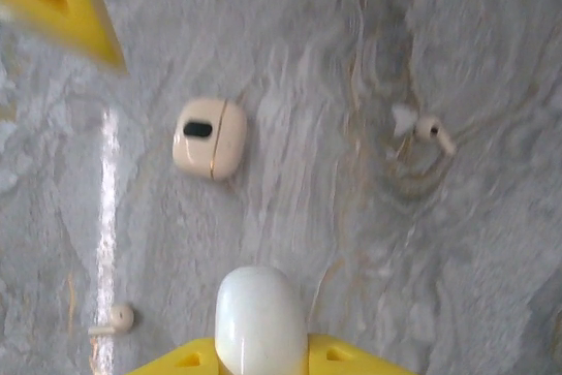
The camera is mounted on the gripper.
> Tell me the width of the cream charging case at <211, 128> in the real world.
4.4 cm
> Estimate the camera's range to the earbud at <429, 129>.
25.6 cm
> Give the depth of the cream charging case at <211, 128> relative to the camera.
25.3 cm
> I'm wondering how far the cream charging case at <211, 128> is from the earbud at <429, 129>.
13.8 cm
